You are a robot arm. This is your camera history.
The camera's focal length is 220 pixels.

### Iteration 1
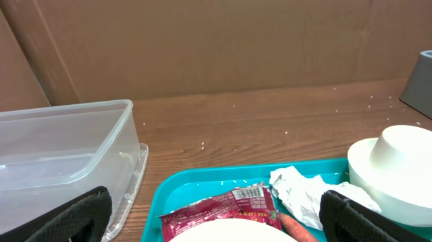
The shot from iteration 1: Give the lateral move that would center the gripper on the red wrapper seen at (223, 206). Best guess: 8 mm to the right.

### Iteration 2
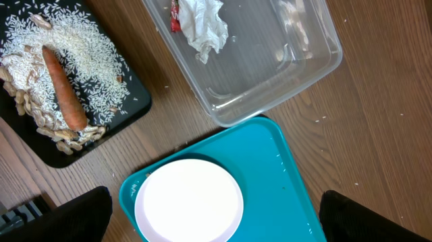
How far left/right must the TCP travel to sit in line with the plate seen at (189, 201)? 48 mm to the left to line up with the plate seen at (189, 201).
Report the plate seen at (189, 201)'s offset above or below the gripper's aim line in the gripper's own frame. 221 mm down relative to the gripper axis.
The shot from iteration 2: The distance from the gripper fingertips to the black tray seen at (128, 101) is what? Close to 290 mm.
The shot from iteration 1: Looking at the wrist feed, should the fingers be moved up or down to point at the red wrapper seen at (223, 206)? Move down in the image.
